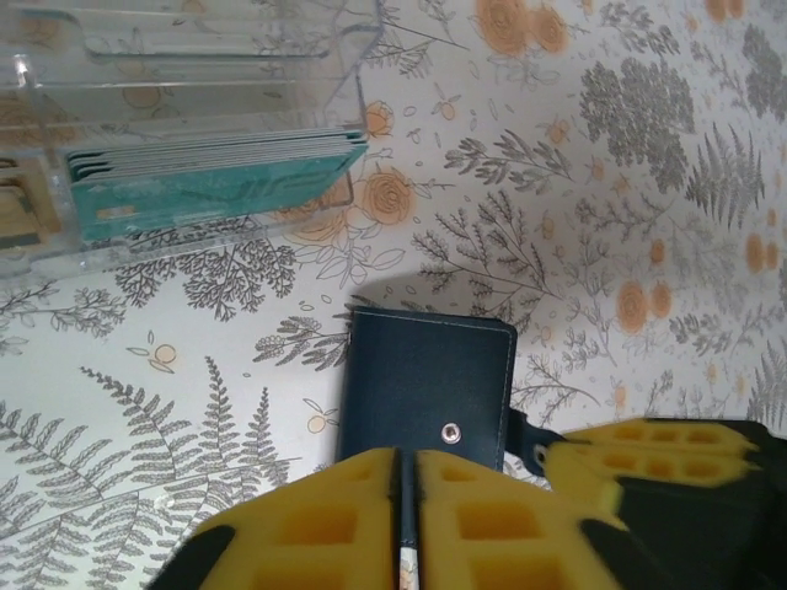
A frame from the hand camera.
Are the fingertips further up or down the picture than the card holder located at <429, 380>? down
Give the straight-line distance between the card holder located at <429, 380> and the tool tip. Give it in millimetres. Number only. 117
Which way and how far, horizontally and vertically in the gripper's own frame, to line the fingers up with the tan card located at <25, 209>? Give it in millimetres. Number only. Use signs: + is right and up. (-118, 32)
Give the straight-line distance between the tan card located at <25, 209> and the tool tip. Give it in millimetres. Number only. 142
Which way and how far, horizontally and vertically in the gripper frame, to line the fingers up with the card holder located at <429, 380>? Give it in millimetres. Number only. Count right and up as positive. (12, -53)
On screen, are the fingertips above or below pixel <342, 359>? below
